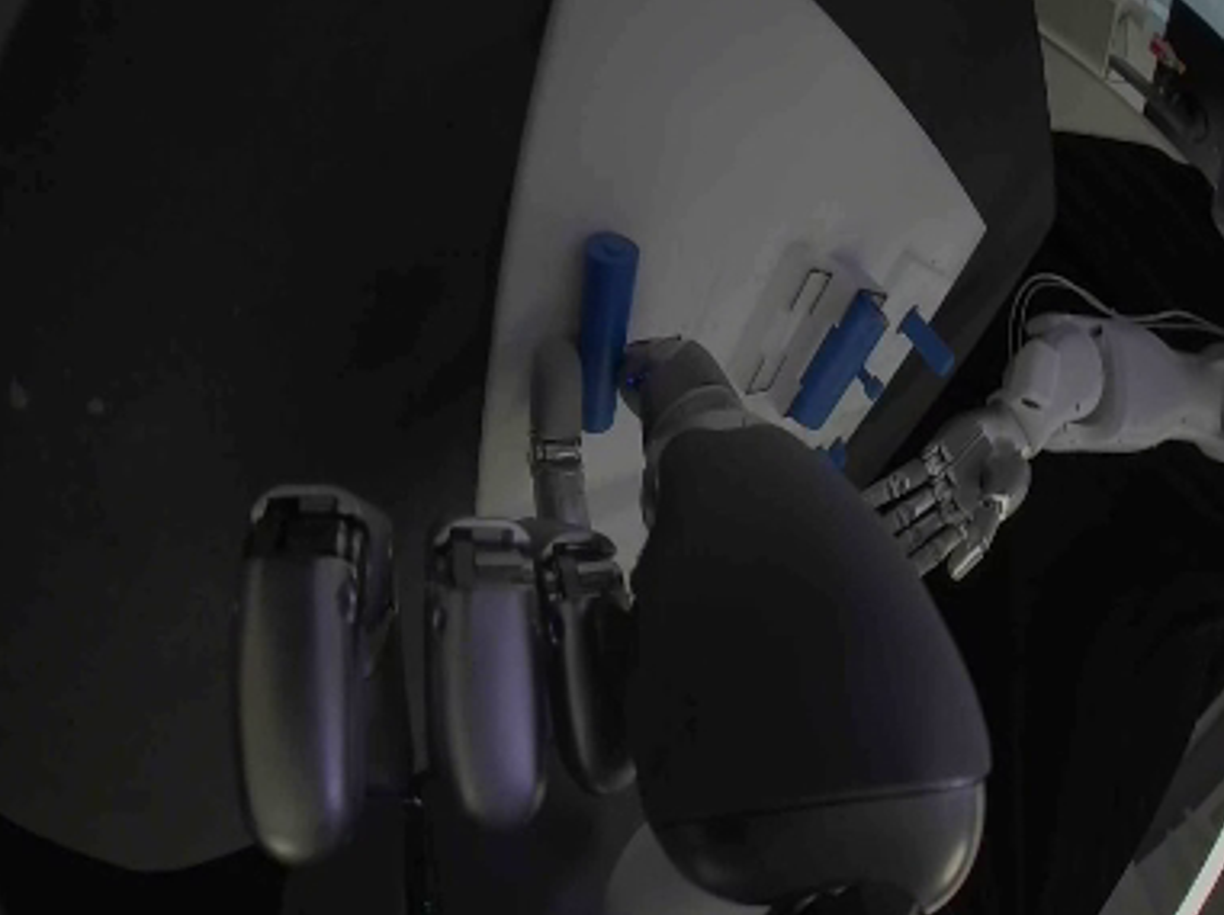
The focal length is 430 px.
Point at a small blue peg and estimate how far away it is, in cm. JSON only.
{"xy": [608, 325], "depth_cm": 11.0}
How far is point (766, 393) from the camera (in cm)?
19.7
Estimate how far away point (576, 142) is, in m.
0.09
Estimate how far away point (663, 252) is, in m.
0.12
